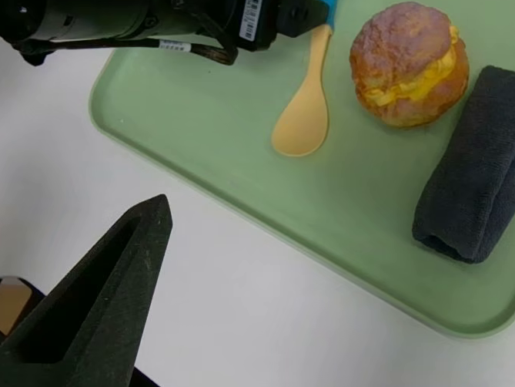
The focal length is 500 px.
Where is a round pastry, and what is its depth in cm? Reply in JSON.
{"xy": [409, 64], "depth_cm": 30.4}
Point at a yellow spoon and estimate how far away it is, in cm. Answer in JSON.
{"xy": [300, 131], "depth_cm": 37.1}
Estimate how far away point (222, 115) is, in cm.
39.8
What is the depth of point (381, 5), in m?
0.374
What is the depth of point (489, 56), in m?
0.343
